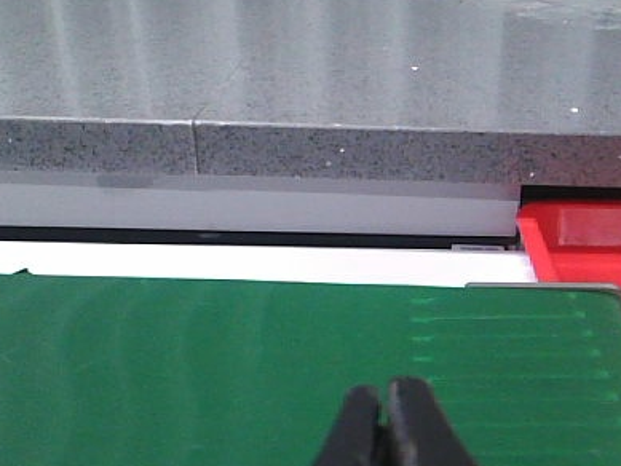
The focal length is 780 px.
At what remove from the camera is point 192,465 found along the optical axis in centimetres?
27.4

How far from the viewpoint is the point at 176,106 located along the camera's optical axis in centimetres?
55.5

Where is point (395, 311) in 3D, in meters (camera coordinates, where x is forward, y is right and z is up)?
(0.353, 0.038, -0.036)

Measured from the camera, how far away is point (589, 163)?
1.628 feet

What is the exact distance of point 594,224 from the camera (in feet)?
1.709

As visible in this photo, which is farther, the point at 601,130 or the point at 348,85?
the point at 348,85

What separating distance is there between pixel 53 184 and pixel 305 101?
18.6 cm

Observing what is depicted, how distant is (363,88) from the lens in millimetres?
592

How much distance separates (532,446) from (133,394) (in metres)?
0.152

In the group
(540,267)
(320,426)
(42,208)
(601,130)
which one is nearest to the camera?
(320,426)

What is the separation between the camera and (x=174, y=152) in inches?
21.06

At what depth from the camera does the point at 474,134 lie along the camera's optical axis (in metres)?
0.500

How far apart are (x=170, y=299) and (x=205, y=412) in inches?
3.39

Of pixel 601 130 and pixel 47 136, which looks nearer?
pixel 601 130

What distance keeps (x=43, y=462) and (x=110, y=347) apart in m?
0.068

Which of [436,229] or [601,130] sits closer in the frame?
[601,130]

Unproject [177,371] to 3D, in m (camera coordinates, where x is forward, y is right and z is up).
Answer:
(0.323, -0.053, -0.056)

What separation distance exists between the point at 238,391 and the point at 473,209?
0.283 m

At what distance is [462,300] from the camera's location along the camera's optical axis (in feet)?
1.177

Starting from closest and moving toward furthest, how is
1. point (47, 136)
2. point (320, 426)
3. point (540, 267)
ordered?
point (320, 426) < point (540, 267) < point (47, 136)

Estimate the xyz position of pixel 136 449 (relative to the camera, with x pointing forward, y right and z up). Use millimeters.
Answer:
(283, -60, -76)

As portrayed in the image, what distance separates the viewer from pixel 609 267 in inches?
20.14

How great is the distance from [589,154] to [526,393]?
0.811 feet
